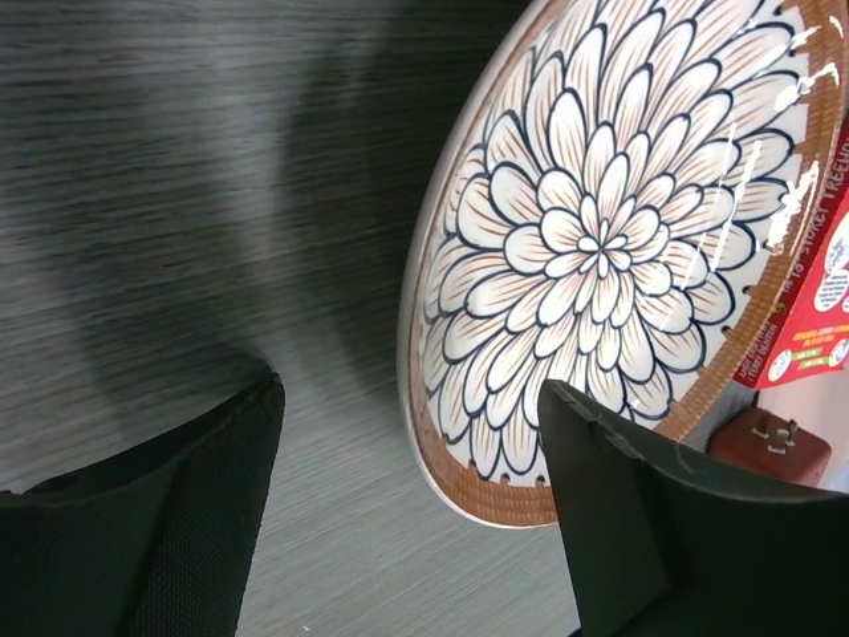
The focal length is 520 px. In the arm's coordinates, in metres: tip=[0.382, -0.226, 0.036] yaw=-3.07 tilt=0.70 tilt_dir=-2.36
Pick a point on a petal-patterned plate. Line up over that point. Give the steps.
Petal-patterned plate: at (626, 185)
Going straight down, the gripper lands at: (414, 385)
Error right in the picture ~ 0.098 m
Error up in the picture ~ 0.045 m
Picture right, in the arm's axes = (cos(yaw), sin(yaw)) = (cos(-3.07), sin(-3.07)) = (-0.997, -0.072)
Picture up, in the arm's axes = (-sin(yaw), cos(yaw)) = (0.072, -0.997)
Move = error right * picture right + error up * picture up = 0.098 * (-0.997, -0.072) + 0.045 * (0.072, -0.997) = (-0.094, -0.052) m
New position = tip + move = (0.382, -0.226) + (-0.094, -0.052) = (0.288, -0.278) m
Length of the move = sqrt((-0.094)**2 + (-0.052)**2) = 0.107 m
Lined up already (within 0.02 m)? 0.107 >= 0.02, so no
